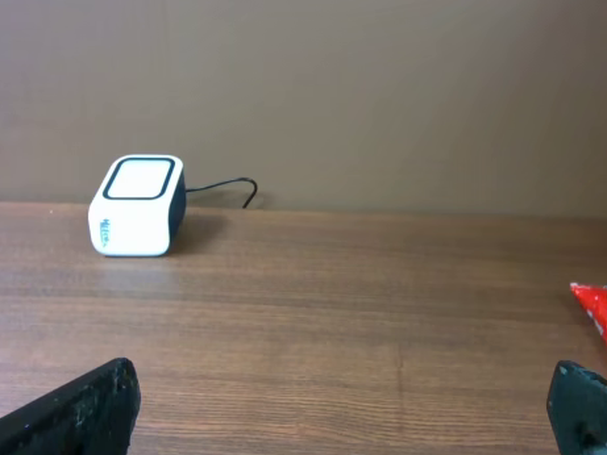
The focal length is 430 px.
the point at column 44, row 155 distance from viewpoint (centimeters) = 65.3
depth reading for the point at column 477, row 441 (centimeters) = 28.3
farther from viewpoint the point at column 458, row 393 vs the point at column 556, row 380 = point at column 458, row 393
